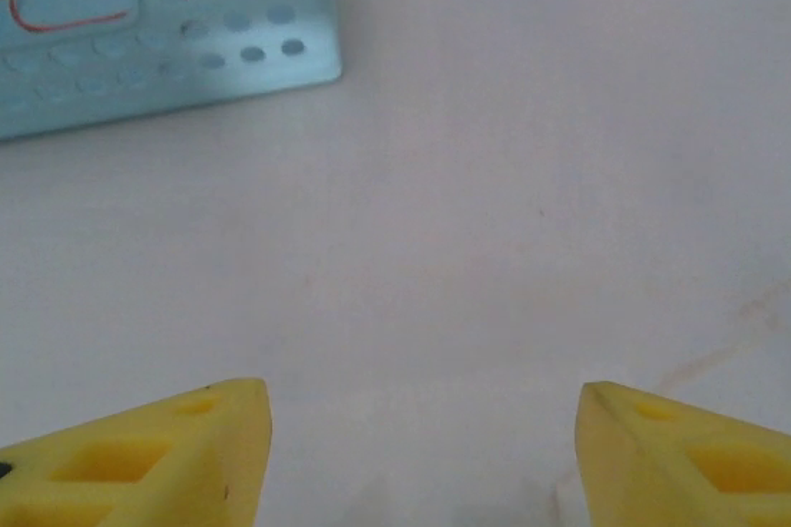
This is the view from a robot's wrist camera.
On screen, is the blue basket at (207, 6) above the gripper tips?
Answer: yes
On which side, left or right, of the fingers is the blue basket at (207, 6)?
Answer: left
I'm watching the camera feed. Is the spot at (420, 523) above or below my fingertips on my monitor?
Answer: below
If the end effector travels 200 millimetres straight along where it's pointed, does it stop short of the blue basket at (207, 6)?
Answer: no
